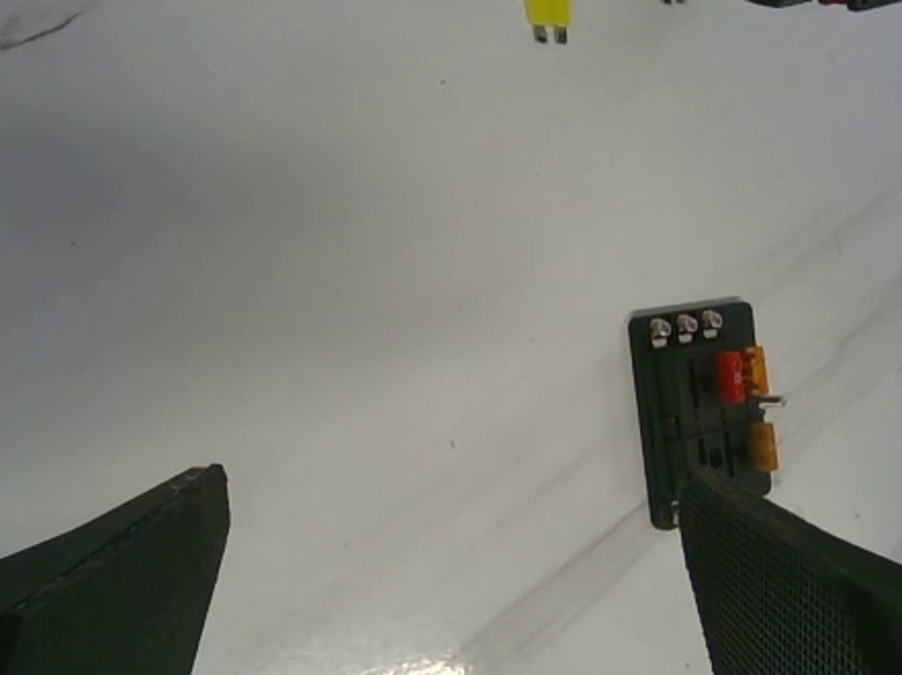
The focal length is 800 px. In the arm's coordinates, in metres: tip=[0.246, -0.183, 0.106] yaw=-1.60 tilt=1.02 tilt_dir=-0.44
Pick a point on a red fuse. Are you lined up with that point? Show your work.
Red fuse: pixel (731, 391)
Spot straight below the gripper: (245, 448)
Error right in the image ~ 0.179 m
Error up in the image ~ 0.017 m
Image right, in the arm's axes = (cos(yaw), sin(yaw)) = (cos(-1.60), sin(-1.60)) = (-0.029, -1.000)
Image up, in the arm's axes = (-sin(yaw), cos(yaw)) = (1.000, -0.029)
Move = error right * image right + error up * image up = 0.179 * (-0.029, -1.000) + 0.017 * (1.000, -0.029) = (0.012, -0.179) m
Goal = tip + move = (0.246, -0.183) + (0.012, -0.179) = (0.258, -0.362) m
Length of the move = sqrt(0.012**2 + (-0.179)**2) = 0.179 m
Lined up (within 0.02 m)? 0.179 >= 0.02, so no
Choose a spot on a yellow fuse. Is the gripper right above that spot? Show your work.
Yellow fuse: pixel (545, 3)
Spot straight below the gripper: (245, 448)
Error right in the image ~ 0.110 m
Error up in the image ~ 0.160 m
Image right, in the arm's axes = (cos(yaw), sin(yaw)) = (cos(-1.60), sin(-1.60)) = (-0.029, -1.000)
Image up, in the arm's axes = (-sin(yaw), cos(yaw)) = (1.000, -0.029)
Move = error right * image right + error up * image up = 0.110 * (-0.029, -1.000) + 0.160 * (1.000, -0.029) = (0.157, -0.115) m
Goal = tip + move = (0.246, -0.183) + (0.157, -0.115) = (0.403, -0.298) m
Length of the move = sqrt(0.157**2 + (-0.115)**2) = 0.195 m
Lined up (within 0.02 m)? 0.195 >= 0.02, so no
